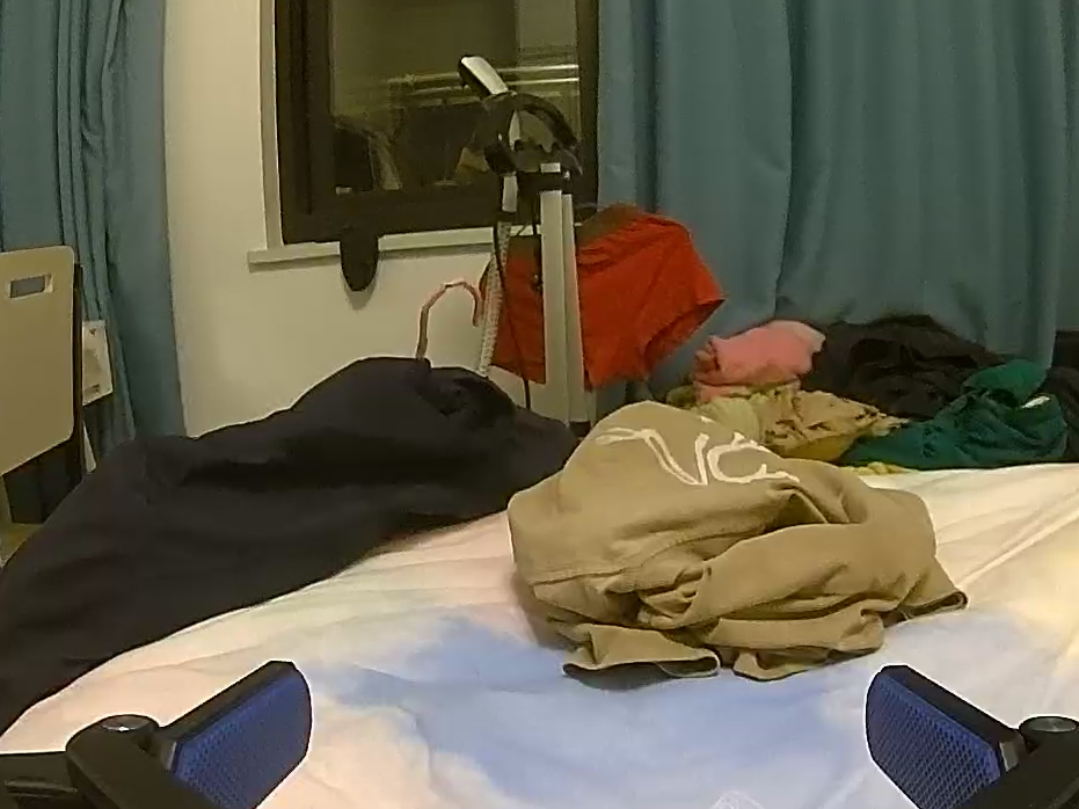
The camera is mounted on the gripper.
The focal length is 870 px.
Q: Would a robot that picked up the red garment at column 643, row 282 and carried it to the tan garment at column 683, row 548 need to move it farther from the camera or closer to the camera? Format: JSON
A: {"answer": "closer"}
Q: Toward the tan garment at column 683, row 548 in the image: is the red garment at column 643, row 282 moved up or down? Format: JSON
A: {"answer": "down"}
